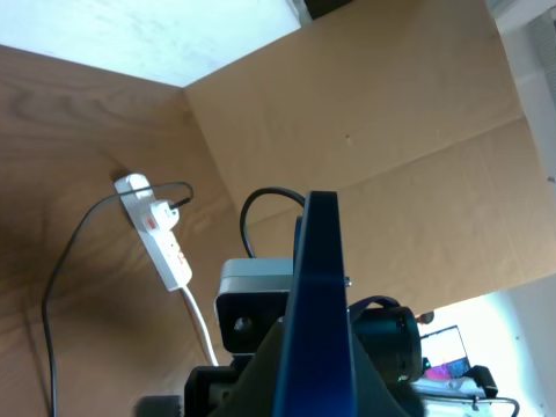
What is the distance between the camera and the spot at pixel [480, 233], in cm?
The depth is 91.3 cm.
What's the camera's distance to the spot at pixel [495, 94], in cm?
It's roughly 83.2 cm from the lens.
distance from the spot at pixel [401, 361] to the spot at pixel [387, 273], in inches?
Just about 30.4 in.
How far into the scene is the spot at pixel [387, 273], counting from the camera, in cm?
The depth is 99.6 cm.
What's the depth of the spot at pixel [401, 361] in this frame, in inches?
The camera is 10.1 in from the spot at pixel [401, 361].
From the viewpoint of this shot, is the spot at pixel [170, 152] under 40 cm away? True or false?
false
